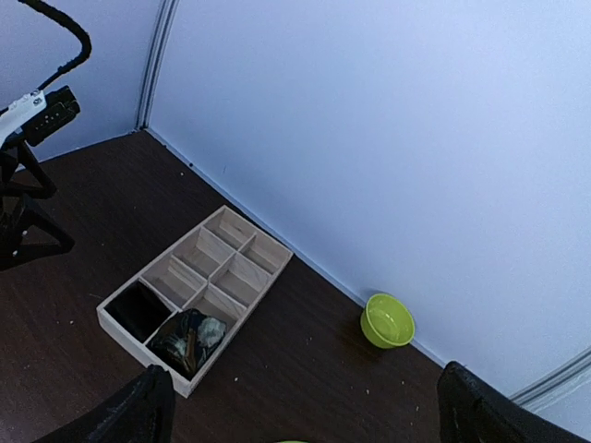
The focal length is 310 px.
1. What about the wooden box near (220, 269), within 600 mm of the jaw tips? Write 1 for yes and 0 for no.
1
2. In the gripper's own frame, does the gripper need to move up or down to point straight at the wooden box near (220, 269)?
down
